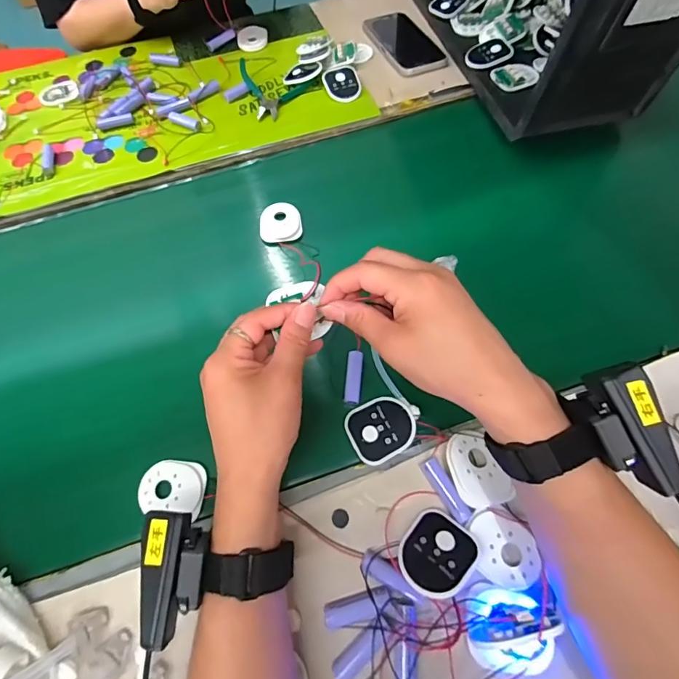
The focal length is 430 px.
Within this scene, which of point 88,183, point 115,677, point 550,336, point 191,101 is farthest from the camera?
point 550,336

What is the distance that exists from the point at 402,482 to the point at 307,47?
633 mm

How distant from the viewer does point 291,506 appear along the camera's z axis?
1.219ft

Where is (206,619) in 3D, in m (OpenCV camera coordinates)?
(-0.082, 0.165, 0.275)

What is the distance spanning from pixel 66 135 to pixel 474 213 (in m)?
0.696

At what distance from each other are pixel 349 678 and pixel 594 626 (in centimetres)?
16.1

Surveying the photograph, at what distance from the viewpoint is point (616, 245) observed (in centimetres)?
67.1

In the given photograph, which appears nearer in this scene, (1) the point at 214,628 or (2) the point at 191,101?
(1) the point at 214,628

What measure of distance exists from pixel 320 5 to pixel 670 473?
0.864m

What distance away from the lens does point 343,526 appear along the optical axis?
370mm

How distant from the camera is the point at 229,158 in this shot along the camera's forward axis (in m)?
0.545

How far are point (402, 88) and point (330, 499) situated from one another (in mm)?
552

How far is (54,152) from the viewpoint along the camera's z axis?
0.536m

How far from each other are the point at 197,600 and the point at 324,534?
0.399 feet

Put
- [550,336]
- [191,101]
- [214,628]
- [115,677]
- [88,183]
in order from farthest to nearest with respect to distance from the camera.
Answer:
[550,336]
[191,101]
[88,183]
[115,677]
[214,628]

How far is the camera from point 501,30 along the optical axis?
23.52 inches

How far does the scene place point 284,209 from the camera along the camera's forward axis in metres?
0.504

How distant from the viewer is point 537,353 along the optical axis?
848mm

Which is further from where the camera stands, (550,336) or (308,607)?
(550,336)

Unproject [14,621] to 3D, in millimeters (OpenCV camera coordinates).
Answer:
(-235, 200, 316)

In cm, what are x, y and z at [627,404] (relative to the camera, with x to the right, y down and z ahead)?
(16.1, 3.3, 27.0)

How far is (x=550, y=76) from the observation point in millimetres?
458

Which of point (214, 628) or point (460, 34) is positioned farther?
point (460, 34)
